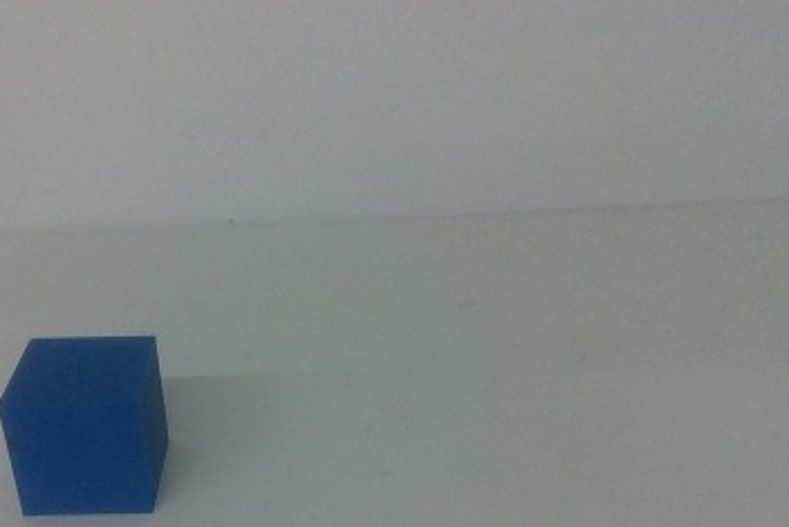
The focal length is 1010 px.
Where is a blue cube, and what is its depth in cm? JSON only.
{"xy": [81, 400], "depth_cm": 36.3}
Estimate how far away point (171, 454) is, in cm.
42.6
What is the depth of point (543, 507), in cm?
38.3
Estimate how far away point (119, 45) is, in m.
0.57
